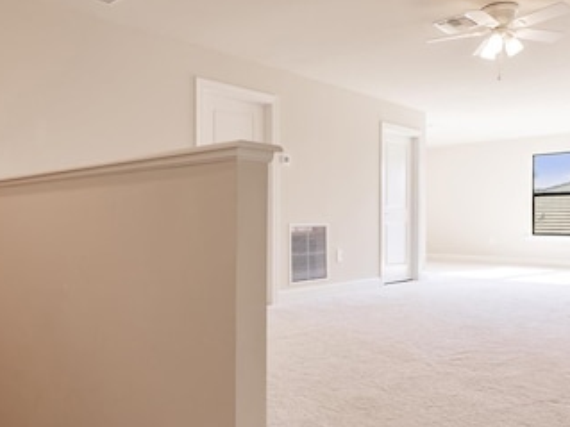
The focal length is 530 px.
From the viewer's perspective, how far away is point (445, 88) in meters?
5.68

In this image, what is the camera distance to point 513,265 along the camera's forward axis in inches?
342

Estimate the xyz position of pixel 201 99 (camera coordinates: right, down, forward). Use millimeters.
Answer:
(-690, -934, 4381)

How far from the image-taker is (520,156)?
8.87 metres

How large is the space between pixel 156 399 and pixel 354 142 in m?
4.50

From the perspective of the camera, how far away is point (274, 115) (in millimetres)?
4910

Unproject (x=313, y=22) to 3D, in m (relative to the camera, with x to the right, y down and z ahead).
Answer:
(0.20, -1.35, 3.81)

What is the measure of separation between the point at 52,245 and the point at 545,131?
26.5ft

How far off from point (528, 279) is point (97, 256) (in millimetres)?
6119

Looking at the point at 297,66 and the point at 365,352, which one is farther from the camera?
the point at 297,66

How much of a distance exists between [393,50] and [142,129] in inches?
84.6

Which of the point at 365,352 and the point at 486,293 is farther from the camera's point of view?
the point at 486,293

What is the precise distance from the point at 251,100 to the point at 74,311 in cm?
315

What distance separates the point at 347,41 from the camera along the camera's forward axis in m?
4.22

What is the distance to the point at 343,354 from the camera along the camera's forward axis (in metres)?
3.07

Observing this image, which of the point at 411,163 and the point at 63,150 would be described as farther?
the point at 411,163

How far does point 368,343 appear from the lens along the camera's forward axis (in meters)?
3.33

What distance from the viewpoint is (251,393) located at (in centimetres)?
140

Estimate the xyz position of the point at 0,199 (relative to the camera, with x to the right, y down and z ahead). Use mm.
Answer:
(-1346, -64, 2511)

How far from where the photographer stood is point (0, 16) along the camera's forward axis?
128 inches

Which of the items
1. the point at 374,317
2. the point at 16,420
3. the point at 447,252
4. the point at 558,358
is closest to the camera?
the point at 16,420

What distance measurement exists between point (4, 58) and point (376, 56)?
285 cm

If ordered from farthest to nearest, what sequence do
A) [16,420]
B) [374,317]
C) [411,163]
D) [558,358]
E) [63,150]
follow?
[411,163]
[374,317]
[63,150]
[558,358]
[16,420]
